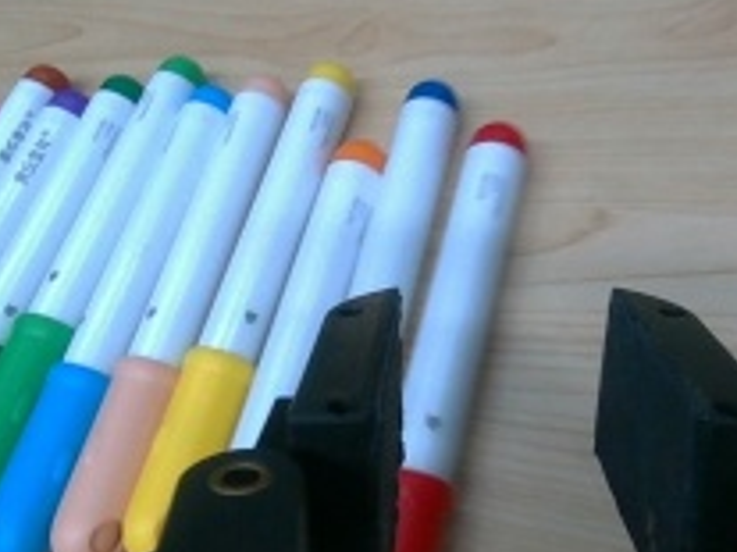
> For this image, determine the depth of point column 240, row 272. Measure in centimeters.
18.7 cm
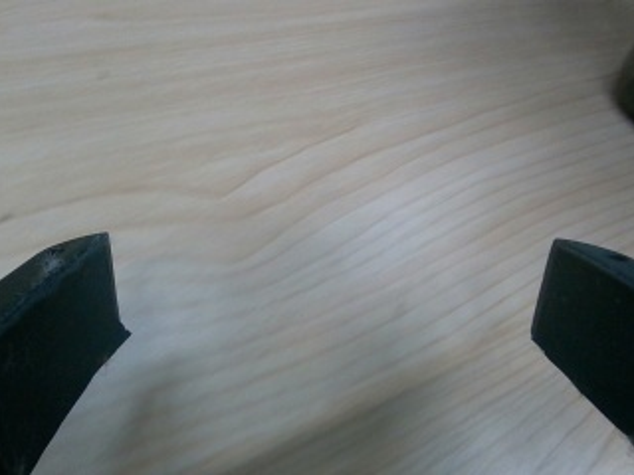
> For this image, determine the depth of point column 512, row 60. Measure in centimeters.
20.5 cm
